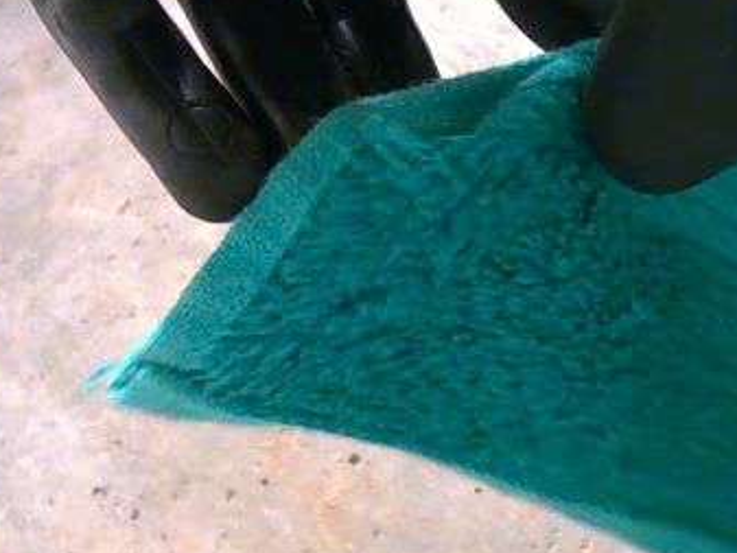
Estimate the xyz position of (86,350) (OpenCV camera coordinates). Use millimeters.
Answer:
(-222, 58, 697)

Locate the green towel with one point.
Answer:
(641,392)

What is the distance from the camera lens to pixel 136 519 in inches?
23.93

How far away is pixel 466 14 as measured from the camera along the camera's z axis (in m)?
0.739

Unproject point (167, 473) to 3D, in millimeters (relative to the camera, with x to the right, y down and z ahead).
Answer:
(-139, 136, 616)

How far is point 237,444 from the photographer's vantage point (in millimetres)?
608

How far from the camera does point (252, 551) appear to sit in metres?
0.567

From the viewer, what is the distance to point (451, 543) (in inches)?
20.63

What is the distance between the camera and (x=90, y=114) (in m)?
0.834

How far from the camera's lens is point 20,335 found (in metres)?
0.726

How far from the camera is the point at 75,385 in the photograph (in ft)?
2.241
